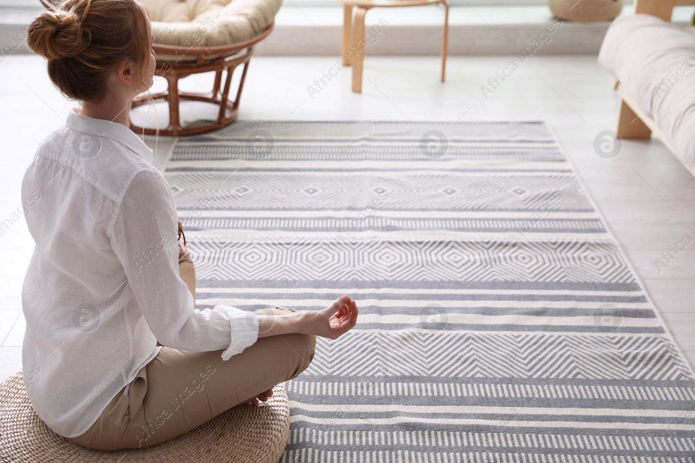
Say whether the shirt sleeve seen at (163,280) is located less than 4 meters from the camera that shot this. yes
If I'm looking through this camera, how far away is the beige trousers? 1.95 meters
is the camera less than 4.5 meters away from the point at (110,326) yes
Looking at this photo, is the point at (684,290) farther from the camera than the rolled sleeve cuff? yes
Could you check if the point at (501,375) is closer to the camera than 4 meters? yes
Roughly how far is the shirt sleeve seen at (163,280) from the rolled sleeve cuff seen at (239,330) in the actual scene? 0.23 meters
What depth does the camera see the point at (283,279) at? 2.92 meters
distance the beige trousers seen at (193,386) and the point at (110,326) 0.22 meters
